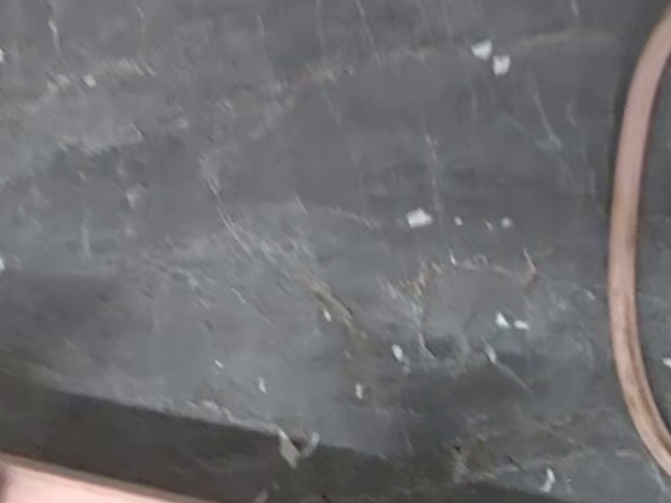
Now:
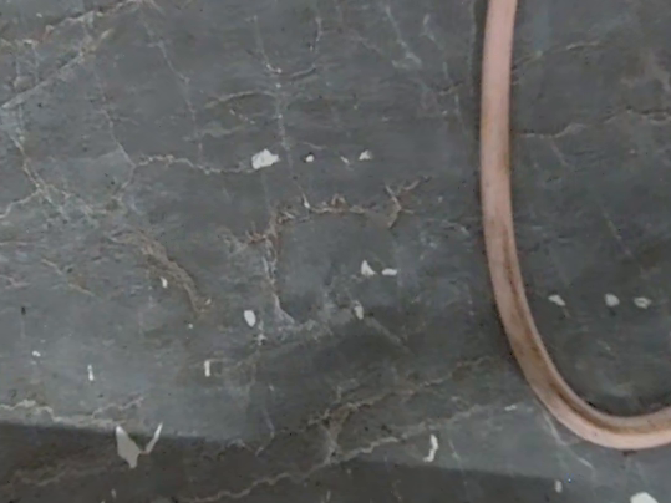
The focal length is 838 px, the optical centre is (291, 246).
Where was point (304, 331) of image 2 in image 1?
[443, 368]
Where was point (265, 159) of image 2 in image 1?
[419, 219]
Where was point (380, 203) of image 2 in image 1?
[517, 265]
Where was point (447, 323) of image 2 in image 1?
[569, 374]
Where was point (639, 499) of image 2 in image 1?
out of view
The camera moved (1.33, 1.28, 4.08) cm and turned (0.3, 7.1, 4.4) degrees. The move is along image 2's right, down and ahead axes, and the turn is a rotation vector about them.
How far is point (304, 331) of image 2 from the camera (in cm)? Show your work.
Match in image 1: (443, 368)
Lens distortion: small, but non-square pixels can throw off triangulation
Estimated depth ~ 20.9 cm
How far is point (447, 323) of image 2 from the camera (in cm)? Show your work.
Match in image 1: (569, 374)
Lens distortion: small, but non-square pixels can throw off triangulation
Estimated depth ~ 20.8 cm
